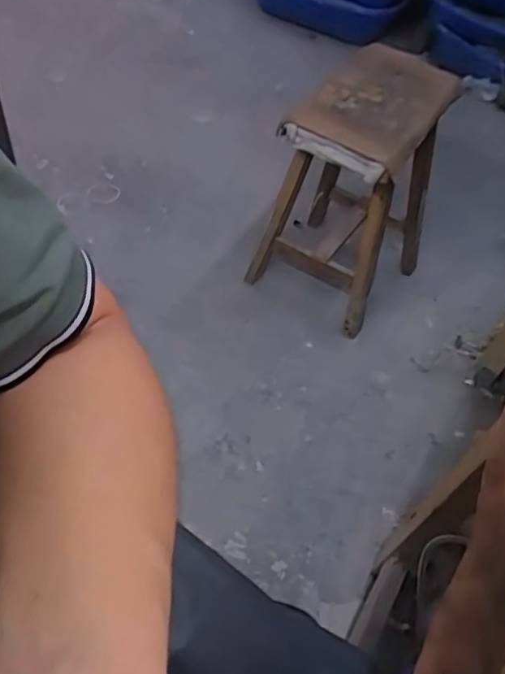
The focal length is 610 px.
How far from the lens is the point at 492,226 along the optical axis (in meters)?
1.593

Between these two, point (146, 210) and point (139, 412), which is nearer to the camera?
point (139, 412)

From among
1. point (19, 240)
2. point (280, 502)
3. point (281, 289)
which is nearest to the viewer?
point (19, 240)

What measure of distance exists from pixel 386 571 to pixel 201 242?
896mm

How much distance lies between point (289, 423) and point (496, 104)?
48.66 inches

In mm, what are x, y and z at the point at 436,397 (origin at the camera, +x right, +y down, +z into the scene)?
(382, 125, 1273)

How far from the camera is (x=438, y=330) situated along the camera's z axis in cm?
134.4

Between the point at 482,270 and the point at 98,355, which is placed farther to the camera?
the point at 482,270

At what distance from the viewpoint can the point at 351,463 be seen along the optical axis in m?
1.149

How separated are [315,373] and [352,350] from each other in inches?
4.31

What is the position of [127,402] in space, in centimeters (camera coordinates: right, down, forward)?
(-5.6, 2.9, 27.4)

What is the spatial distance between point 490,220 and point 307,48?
96.7 centimetres

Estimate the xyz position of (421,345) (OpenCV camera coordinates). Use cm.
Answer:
(36.6, 1.9, 132.9)

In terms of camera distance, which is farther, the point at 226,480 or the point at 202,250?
the point at 202,250

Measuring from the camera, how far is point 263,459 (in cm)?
114.3

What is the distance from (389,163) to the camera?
1.024m

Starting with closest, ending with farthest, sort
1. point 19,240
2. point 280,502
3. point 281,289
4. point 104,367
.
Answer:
point 19,240, point 104,367, point 280,502, point 281,289

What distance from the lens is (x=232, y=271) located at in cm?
144.2

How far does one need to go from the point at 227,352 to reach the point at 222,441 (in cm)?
20.8

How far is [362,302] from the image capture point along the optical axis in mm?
1277

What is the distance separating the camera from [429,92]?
1.101m

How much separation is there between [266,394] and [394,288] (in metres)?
0.415

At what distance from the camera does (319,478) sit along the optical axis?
1.123 m
